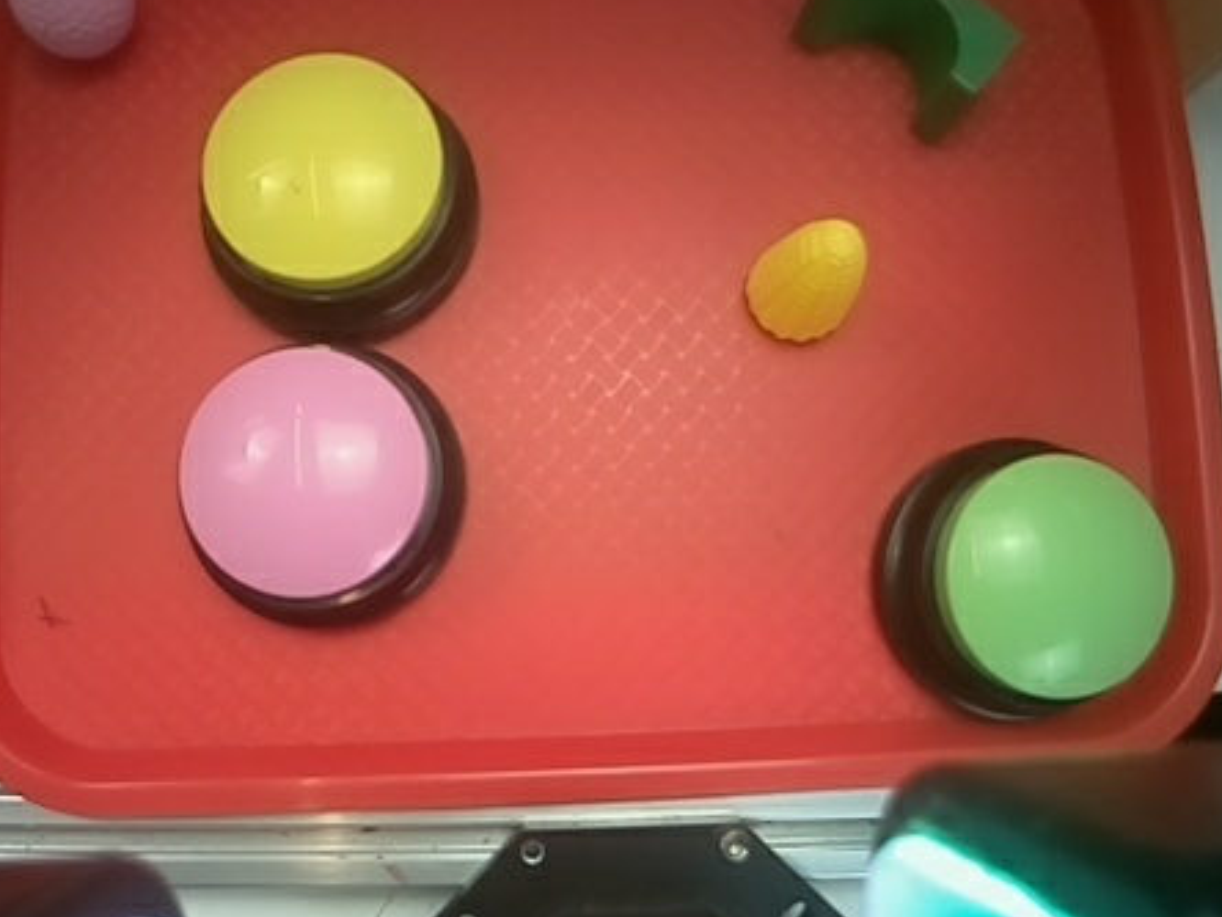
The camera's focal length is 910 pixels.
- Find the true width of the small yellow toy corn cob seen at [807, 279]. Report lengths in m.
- The small yellow toy corn cob seen at [807, 279]: about 0.041 m.
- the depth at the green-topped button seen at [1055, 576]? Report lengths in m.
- 0.252 m, roughly.
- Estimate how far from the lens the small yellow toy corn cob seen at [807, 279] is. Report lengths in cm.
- The small yellow toy corn cob seen at [807, 279] sits about 26.5 cm away.
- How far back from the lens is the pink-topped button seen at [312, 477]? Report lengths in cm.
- Depth: 25.2 cm.
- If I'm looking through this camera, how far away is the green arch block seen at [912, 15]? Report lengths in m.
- It's 0.277 m away.
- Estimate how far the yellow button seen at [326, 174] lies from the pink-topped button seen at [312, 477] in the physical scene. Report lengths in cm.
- I'd say 8.7 cm.
